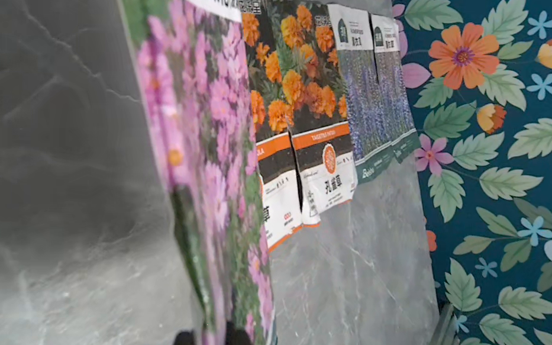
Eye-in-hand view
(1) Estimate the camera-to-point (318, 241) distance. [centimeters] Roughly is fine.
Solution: About 35 cm.
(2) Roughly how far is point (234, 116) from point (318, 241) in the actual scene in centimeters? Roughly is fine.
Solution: About 24 cm.
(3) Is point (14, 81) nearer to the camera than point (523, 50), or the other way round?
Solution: Point (14, 81).
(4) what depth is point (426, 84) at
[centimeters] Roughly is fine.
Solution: About 64 cm.
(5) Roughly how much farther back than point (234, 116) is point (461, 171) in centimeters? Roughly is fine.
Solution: About 52 cm.
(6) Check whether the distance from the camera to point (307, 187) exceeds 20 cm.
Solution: Yes.
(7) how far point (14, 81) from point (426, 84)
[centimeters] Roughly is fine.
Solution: About 60 cm.
